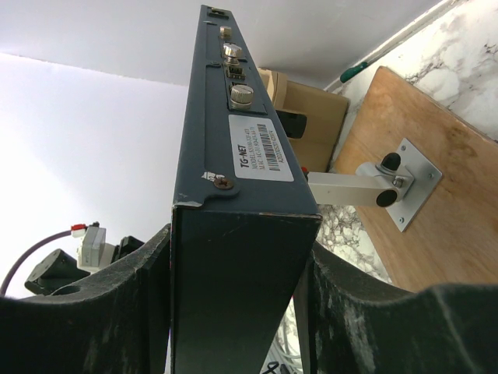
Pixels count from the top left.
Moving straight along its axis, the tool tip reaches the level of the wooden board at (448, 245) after 9 centimeters.
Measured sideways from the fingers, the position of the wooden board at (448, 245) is 23 centimeters right.
